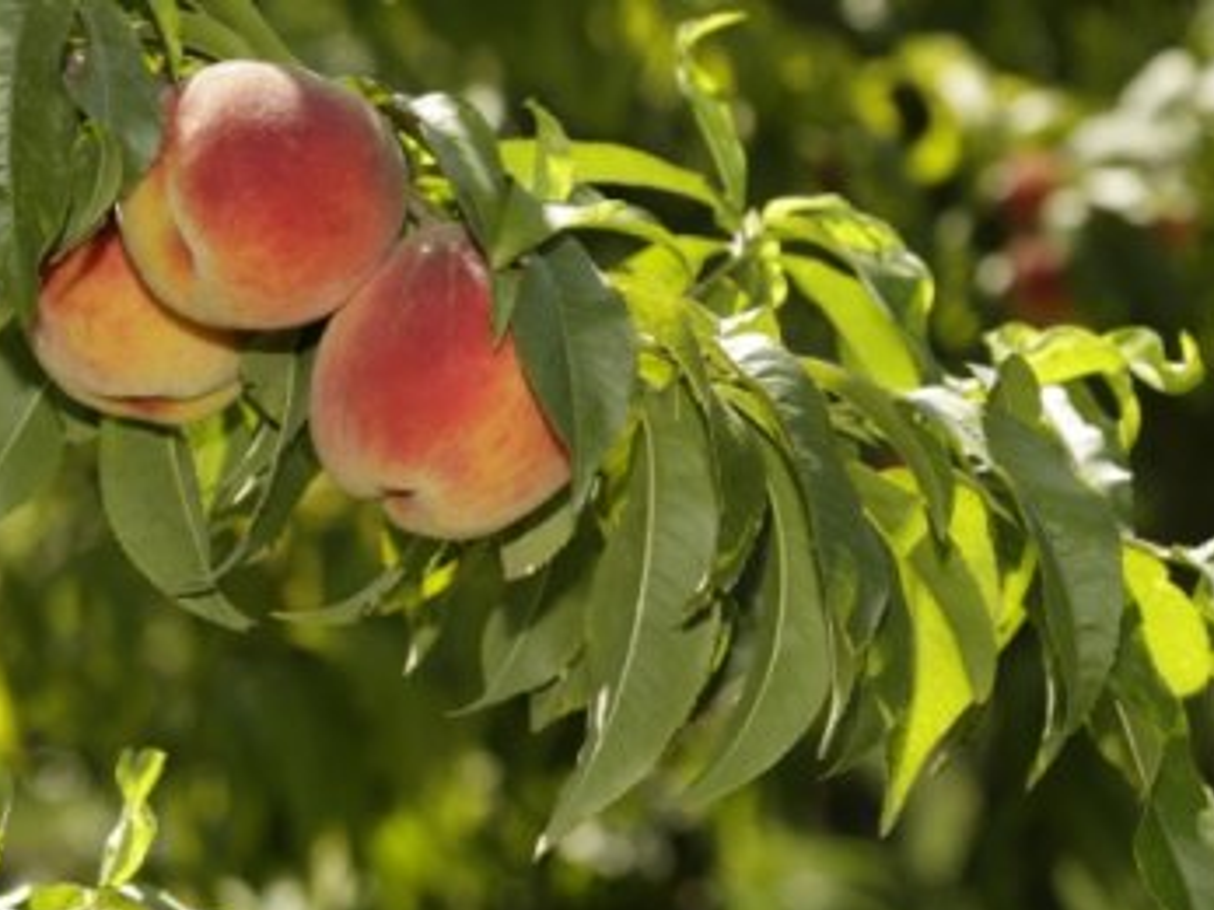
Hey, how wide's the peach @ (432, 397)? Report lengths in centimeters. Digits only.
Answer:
7.3
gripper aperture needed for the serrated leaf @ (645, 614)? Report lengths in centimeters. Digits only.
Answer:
3.3
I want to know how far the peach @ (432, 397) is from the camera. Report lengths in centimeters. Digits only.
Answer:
123.2
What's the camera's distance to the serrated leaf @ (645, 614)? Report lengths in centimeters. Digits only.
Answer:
122.8
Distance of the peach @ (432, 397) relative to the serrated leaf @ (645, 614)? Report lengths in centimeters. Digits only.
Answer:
7.6
